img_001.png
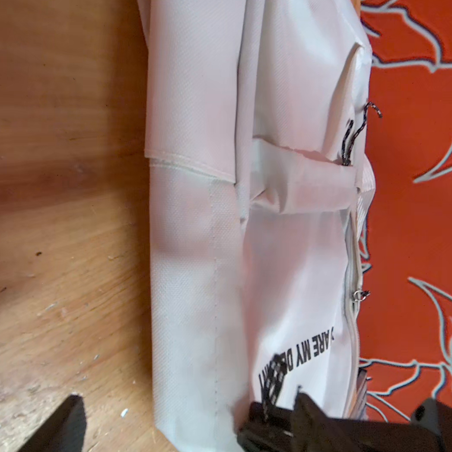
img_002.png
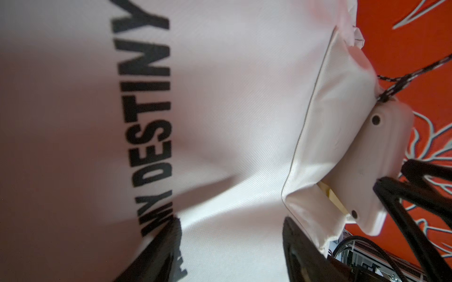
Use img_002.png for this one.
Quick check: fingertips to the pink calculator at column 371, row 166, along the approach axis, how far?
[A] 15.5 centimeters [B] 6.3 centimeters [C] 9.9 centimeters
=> B
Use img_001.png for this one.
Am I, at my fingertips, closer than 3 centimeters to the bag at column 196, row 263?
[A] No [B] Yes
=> A
